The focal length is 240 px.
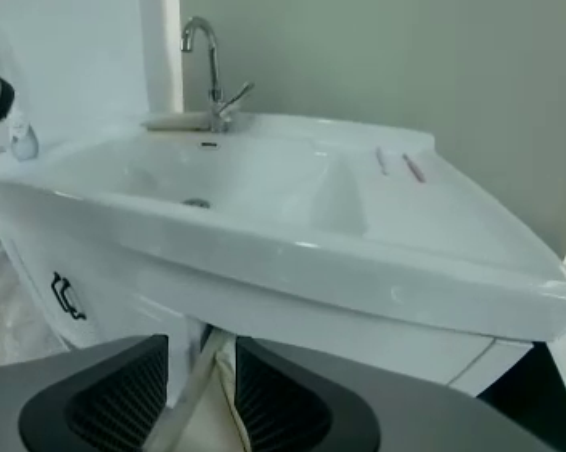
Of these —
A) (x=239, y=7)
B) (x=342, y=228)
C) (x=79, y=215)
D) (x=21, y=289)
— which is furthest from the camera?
(x=21, y=289)

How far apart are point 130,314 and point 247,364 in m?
0.306

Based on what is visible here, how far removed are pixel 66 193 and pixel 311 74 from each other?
0.667 m

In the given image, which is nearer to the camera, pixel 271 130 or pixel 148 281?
pixel 148 281

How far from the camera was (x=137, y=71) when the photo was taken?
54.0 cm

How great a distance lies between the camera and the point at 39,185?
188 mm

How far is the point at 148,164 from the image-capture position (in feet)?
1.792

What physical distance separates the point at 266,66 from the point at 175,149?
370 millimetres

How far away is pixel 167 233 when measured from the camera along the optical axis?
18.3cm

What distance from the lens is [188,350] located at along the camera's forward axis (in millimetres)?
302

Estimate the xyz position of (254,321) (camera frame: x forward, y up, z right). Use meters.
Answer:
(0.240, -0.097, -0.026)

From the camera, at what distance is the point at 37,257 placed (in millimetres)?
329

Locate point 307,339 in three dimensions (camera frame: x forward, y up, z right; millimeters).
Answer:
(235, -110, 28)

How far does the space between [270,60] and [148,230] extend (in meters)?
0.657

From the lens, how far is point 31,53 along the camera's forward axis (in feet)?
1.698

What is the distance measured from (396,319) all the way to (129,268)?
284mm

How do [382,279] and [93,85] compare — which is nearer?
[382,279]

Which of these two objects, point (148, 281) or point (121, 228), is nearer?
point (121, 228)

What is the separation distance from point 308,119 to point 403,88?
288 mm

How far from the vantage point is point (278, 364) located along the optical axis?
8.2cm

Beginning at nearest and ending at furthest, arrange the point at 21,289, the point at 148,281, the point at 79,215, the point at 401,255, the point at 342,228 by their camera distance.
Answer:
the point at 401,255 < the point at 79,215 < the point at 148,281 < the point at 342,228 < the point at 21,289

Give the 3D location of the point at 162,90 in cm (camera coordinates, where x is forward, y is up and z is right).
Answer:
(63.1, 43.4, -35.1)

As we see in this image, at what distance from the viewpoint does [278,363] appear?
8.4cm
